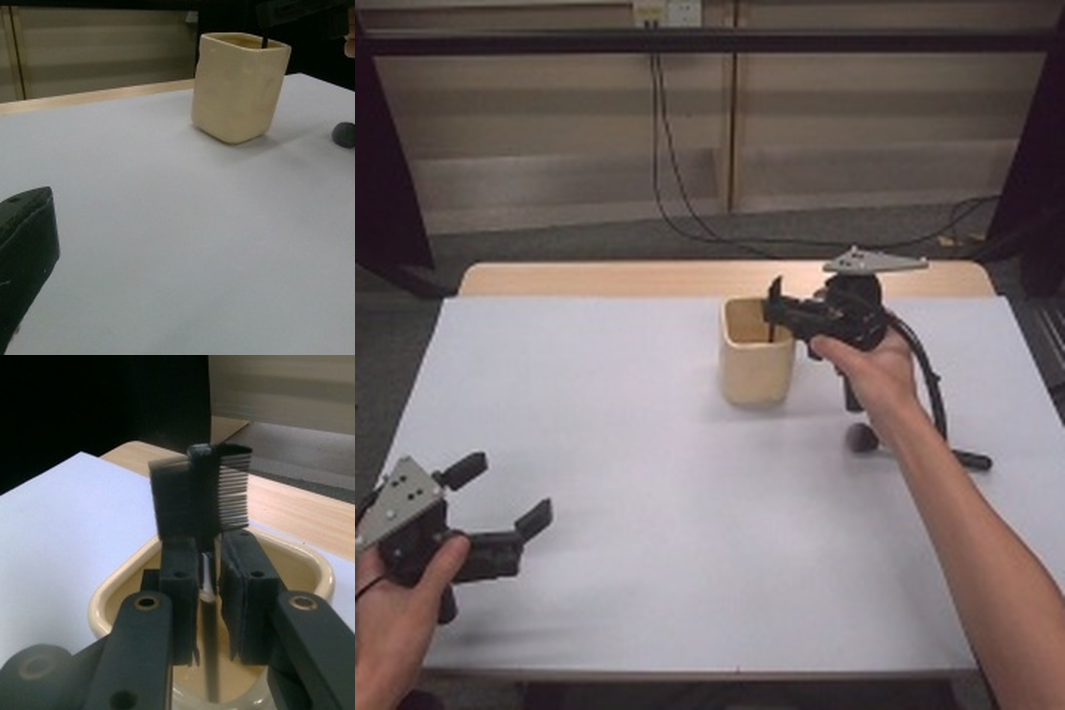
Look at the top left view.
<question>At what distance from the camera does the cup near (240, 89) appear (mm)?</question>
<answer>About 334 millimetres from the camera.</answer>
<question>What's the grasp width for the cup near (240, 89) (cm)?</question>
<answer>About 9.6 centimetres across.</answer>
